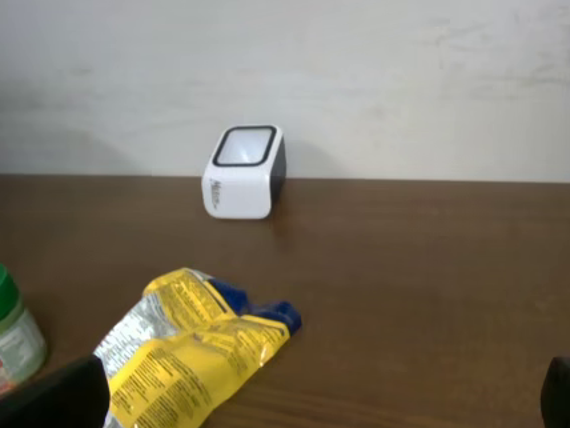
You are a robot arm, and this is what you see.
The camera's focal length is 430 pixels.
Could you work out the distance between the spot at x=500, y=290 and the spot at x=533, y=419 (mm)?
137 mm

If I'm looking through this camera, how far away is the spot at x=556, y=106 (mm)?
510 mm

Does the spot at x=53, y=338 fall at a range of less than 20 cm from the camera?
no

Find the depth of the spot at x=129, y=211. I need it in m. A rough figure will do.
0.63 m

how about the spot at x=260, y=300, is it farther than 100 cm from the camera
no

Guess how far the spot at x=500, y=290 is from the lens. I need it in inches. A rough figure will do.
15 in

